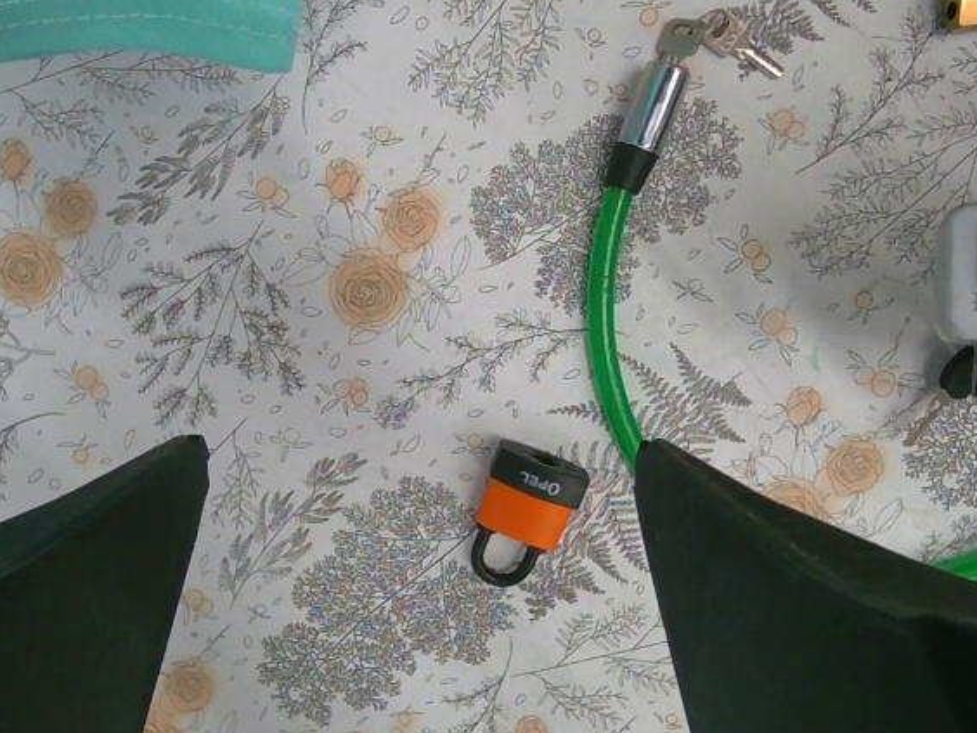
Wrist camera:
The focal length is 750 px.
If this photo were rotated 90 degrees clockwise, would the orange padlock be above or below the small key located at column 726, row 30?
above

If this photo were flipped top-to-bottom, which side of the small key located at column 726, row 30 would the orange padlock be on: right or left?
left

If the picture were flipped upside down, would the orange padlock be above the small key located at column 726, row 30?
yes

